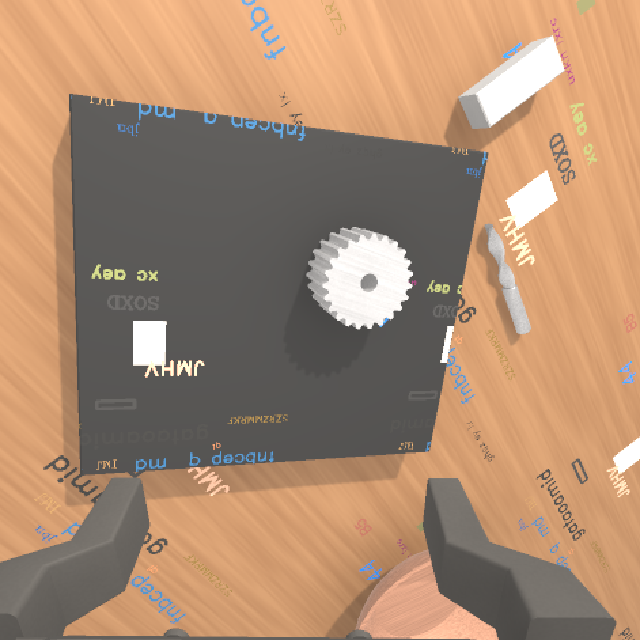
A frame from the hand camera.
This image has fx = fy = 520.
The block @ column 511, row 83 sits 24.3 centimeters from the camera.
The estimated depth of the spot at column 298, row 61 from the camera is 22.6 centimeters.
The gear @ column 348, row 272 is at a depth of 21.4 centimeters.
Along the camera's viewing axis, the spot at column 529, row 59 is 24.3 centimeters out.
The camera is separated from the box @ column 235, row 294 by 22.4 centimeters.
